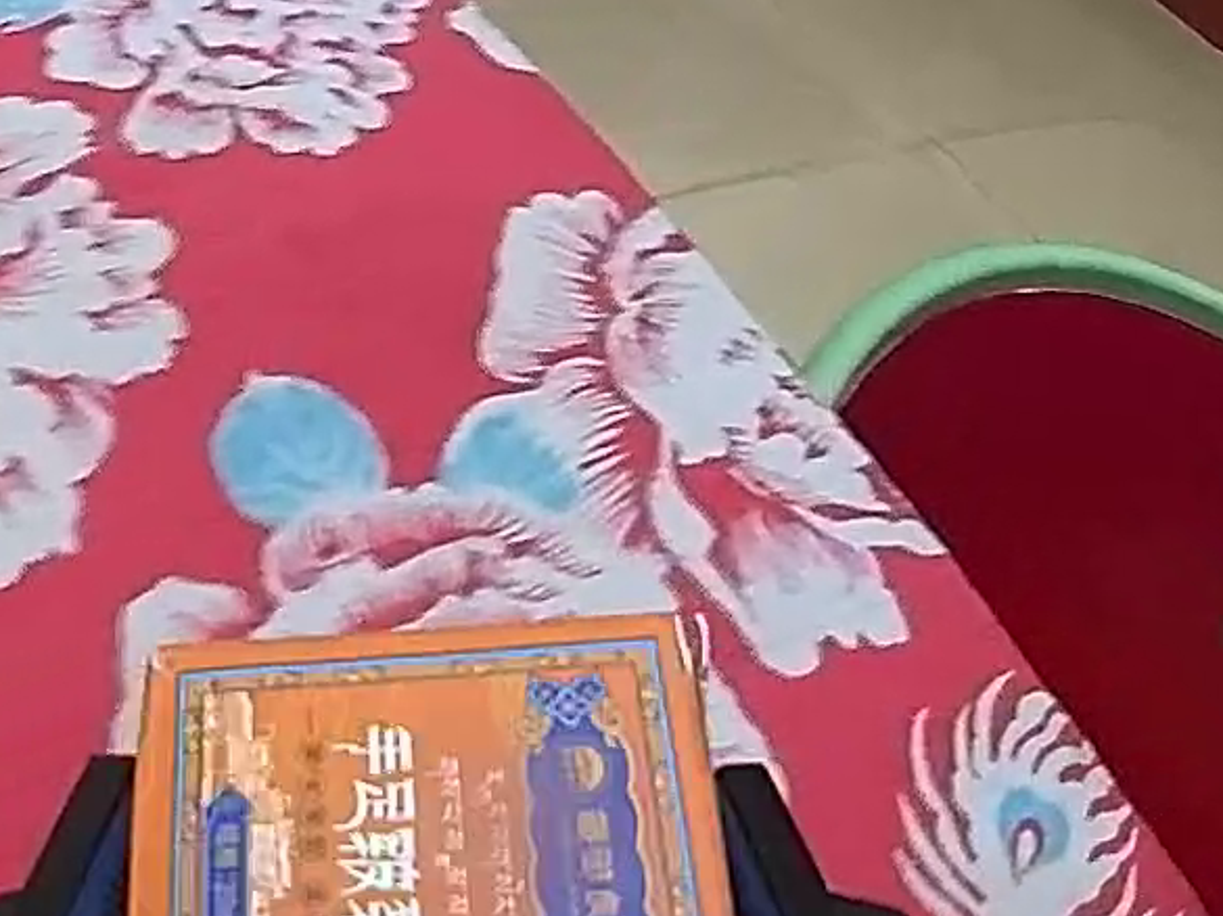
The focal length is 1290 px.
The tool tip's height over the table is 66 millimetres.
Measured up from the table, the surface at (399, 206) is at 0 millimetres.
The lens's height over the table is 186 millimetres.
